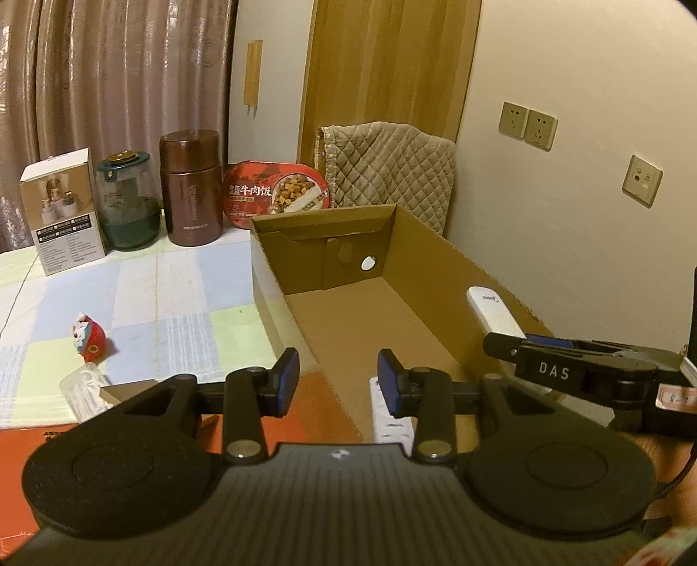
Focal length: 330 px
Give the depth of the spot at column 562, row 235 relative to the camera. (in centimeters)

From the viewpoint of this photo, the spot at column 562, row 235 is 67.4 centimeters away.

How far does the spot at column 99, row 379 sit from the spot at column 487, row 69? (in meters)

Taking depth into account, the spot at column 487, row 69 and the spot at column 99, row 379 are 1.078 meters apart.

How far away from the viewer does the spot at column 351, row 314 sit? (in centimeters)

The spot at column 351, row 314 has a depth from the camera of 45.2 centimeters.

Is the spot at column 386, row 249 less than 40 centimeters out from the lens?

no

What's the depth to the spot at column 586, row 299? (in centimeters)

The z-distance from the camera to the spot at column 586, row 299 is 64.0 centimeters.

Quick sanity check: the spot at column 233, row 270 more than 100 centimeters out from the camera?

no

